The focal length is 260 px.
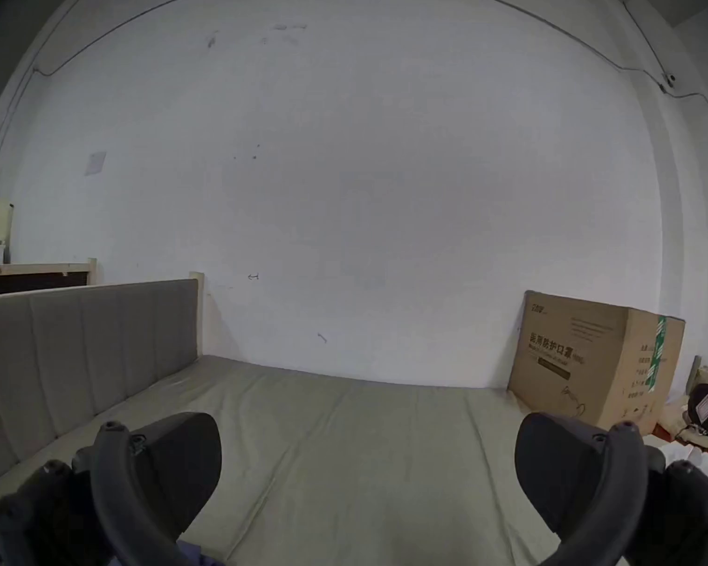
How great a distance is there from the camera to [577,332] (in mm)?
711

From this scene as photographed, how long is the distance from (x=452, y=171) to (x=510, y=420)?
106.5cm

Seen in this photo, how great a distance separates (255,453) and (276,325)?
2.087 ft

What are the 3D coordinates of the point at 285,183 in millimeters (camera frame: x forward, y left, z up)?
(1088, 299, 436)

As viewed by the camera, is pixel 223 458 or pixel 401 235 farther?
pixel 401 235

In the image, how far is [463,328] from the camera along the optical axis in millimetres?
1107

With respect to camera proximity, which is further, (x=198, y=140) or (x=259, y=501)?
(x=198, y=140)

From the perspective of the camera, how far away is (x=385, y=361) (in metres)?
1.12

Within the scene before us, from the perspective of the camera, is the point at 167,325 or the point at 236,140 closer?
the point at 167,325

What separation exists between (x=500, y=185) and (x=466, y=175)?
0.18m

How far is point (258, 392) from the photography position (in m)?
0.85

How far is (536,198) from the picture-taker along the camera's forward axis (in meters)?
1.06

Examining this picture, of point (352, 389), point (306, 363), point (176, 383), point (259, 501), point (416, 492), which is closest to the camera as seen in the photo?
point (259, 501)

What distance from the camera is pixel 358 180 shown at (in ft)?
3.56

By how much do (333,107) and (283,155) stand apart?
0.33 m

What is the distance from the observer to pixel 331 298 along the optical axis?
111.0cm

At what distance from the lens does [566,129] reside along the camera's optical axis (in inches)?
40.21

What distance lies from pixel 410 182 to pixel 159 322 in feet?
3.76

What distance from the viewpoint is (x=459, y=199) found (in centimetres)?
107.9

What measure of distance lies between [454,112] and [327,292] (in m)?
1.05

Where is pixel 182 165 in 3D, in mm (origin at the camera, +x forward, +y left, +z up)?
(1085, 872, 597)

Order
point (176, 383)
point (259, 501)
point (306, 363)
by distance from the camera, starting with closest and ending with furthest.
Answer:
point (259, 501) → point (176, 383) → point (306, 363)

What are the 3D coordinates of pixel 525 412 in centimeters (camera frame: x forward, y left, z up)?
(83.1, -68.4, -52.1)
